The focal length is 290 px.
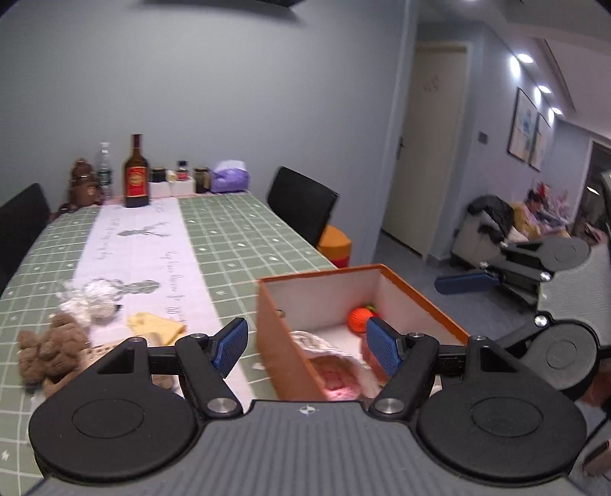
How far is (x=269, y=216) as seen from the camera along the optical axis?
2.962ft

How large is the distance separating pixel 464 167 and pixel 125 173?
2370 mm

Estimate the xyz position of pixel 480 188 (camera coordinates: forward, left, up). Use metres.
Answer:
(2.277, -1.638, 0.627)

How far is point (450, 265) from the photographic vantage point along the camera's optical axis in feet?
8.243

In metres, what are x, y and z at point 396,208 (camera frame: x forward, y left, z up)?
(2.803, -0.925, 0.475)

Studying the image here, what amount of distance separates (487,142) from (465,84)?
1.862 ft

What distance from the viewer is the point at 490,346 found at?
0.278 feet

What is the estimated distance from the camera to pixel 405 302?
41.1 centimetres

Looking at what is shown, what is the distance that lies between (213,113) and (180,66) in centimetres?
24.3

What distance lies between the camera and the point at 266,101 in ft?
3.508

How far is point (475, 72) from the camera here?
1719mm

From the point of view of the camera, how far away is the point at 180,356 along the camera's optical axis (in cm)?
8.7

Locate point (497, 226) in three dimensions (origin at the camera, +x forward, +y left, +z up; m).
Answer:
(2.047, -1.634, 0.247)

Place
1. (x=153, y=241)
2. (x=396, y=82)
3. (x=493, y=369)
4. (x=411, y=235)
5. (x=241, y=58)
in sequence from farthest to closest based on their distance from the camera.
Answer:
(x=411, y=235) → (x=396, y=82) → (x=241, y=58) → (x=153, y=241) → (x=493, y=369)

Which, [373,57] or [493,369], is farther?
[373,57]

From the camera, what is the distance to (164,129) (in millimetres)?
918

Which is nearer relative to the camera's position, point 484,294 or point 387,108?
point 387,108

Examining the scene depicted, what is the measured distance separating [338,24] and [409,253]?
212.4 centimetres

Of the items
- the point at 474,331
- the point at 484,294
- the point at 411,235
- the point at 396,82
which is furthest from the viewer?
the point at 411,235

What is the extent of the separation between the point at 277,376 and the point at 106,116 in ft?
3.508

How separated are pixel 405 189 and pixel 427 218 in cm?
39.6

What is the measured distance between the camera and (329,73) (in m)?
1.134
